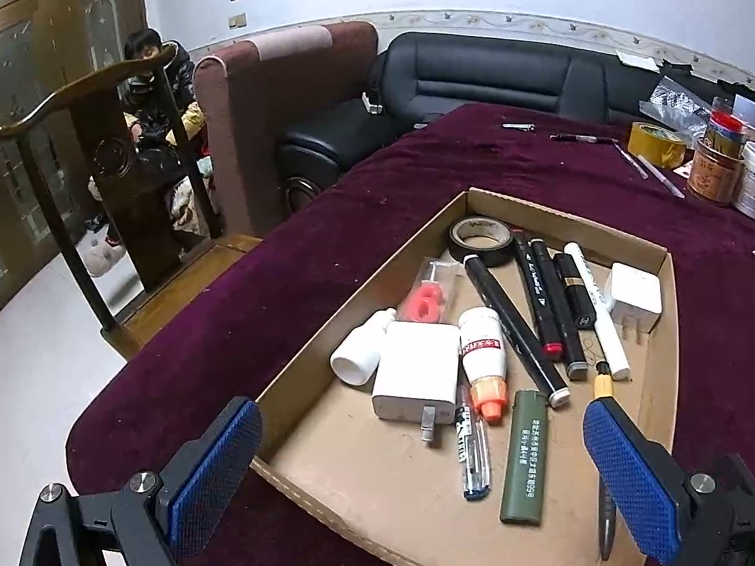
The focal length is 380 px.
Give the depth of the green lighter at (x=524, y=456) relative to the camera. In mm, please.

182

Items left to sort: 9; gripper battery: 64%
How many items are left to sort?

9 items

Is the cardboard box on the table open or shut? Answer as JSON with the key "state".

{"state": "open"}

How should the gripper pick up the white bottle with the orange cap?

Grip it gently around its white body so it isn't squeezed and the cap isn't knocked.

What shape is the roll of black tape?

A round ring

